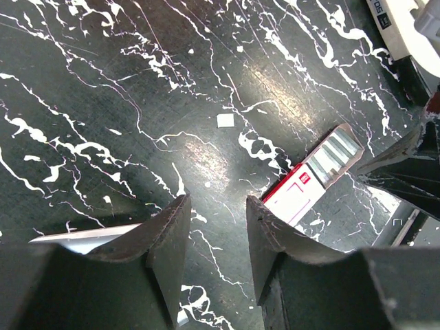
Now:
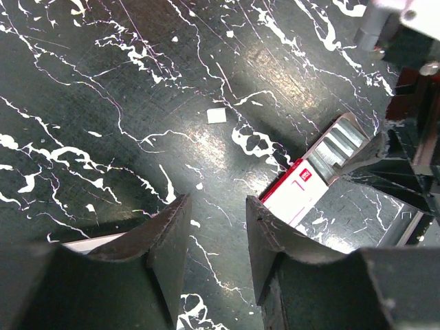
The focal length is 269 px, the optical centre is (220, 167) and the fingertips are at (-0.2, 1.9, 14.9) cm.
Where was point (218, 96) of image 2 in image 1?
[227, 103]
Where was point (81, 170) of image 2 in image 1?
[101, 164]
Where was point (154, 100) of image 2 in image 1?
[170, 104]
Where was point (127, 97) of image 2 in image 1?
[146, 100]
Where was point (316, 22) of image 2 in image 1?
[317, 42]
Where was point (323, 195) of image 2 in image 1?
[320, 198]
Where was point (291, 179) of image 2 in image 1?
[292, 181]
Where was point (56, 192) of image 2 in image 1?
[77, 183]
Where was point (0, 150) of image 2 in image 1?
[30, 142]
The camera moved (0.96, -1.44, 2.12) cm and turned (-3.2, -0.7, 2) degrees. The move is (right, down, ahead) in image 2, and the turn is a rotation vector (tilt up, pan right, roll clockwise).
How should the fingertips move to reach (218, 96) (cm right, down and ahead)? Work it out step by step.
In image 1: (227, 103)
Lens distortion: small
With the camera's turn undone = (227, 103) rotated by (3.2, 0.7, -2) degrees = (228, 87)
Parallax in x = 228 - 218 = 10 px
Pixels from centre = 228 - 220 = 8 px
Depth = (focal length * move right - pixels from centre * move ahead) / parallax = (269 * 0.96 - 8 * 2.12) / 10 = (258.24 - 16.96) / 10 = 241.28 / 10 = 24.1 cm
Right of the camera = (x - centre x) * depth / focal length = (218 - 220) * 24.1 / 269 = -0.2 cm
Down from the camera = (y - centre y) * depth / focal length = (96 - 167) * 24.1 / 269 = -6.4 cm
From the fingertips = (right, down, depth) - fingertips = (-0.2, -6.4, 24.1) - (-0.2, 1.9, 14.9) = (0.0, -8.3, 9.2) cm
Is that point where the fingertips would close? no
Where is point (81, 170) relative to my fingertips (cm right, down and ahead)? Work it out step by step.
In image 1: (101, 164)
Lens distortion: small
With the camera's turn undone = (101, 164) rotated by (3.2, 0.7, -2) degrees = (104, 153)
Parallax in x = 104 - 81 = 23 px
Pixels from centre = 104 - 220 = -116 px
Depth = (focal length * move right - pixels from centre * move ahead) / parallax = (269 * 0.96 - (-116) * 2.12) / 23 = (258.24 - (-245.92)) / 23 = 504.16 / 23 = 21.9 cm
Right of the camera: about -11.5 cm
Down from the camera: about 0.2 cm
From the fingertips = (right, down, depth) - fingertips = (-11.5, 0.2, 21.9) - (-0.2, 1.9, 14.9) = (-11.3, -1.7, 7.0) cm
Is that point where the fingertips would close? no
